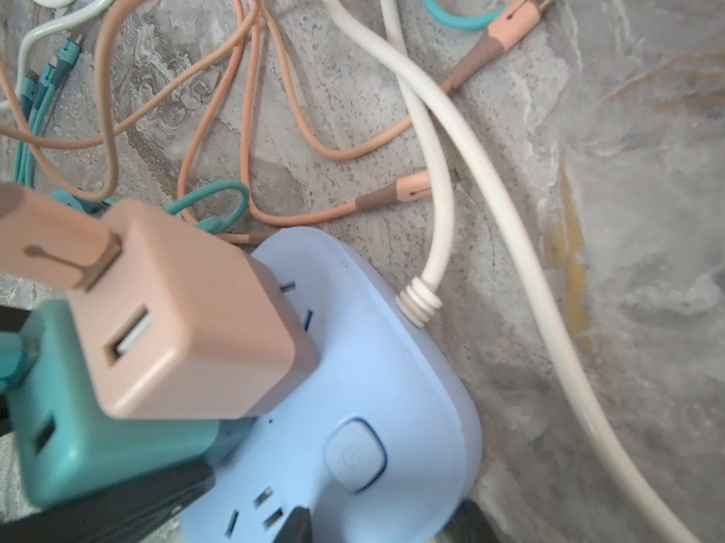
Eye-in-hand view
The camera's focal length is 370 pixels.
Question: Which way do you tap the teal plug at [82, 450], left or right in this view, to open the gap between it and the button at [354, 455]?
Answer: Left

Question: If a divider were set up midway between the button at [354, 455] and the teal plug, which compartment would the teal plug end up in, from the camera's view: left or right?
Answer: Left

